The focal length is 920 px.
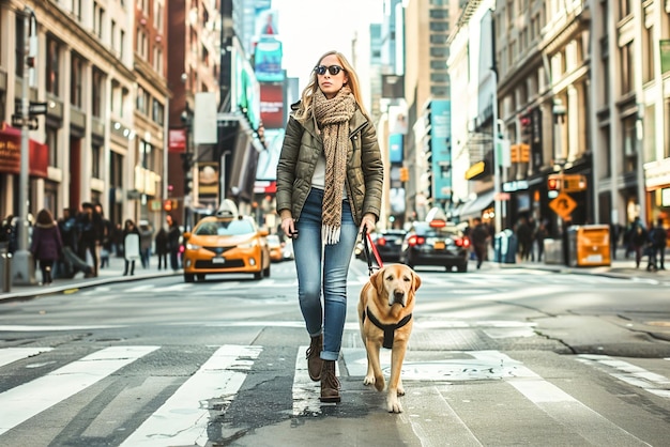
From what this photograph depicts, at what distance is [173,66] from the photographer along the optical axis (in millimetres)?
74812

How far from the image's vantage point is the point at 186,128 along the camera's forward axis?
47312 mm

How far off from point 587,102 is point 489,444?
159 ft

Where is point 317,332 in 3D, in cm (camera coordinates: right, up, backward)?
(-12, -71, -604)

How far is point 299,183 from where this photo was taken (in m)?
5.80

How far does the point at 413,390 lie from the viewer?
6.12 m

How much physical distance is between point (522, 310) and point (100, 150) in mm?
38766

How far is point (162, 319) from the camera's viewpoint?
11828 millimetres

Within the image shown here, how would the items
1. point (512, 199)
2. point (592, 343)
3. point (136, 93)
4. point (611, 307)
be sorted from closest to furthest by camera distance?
point (592, 343), point (611, 307), point (136, 93), point (512, 199)

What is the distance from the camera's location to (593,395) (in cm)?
597

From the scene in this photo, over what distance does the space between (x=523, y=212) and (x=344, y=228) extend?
61.3m

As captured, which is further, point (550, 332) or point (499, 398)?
point (550, 332)

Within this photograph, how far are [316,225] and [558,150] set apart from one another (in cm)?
5207

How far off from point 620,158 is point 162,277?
24922 mm

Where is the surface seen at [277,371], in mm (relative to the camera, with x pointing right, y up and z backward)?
(-438, -1133, -7027)

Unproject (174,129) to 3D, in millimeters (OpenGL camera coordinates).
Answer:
(-9575, 5604, -55031)

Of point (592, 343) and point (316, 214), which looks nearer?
point (316, 214)

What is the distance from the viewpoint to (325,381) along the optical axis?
5.62 m

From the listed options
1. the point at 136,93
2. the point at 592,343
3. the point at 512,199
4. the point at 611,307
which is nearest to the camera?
the point at 592,343

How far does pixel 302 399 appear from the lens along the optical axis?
578 cm

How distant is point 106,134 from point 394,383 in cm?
4527

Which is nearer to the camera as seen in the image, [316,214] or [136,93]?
[316,214]

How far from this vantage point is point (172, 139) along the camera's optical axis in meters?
53.0
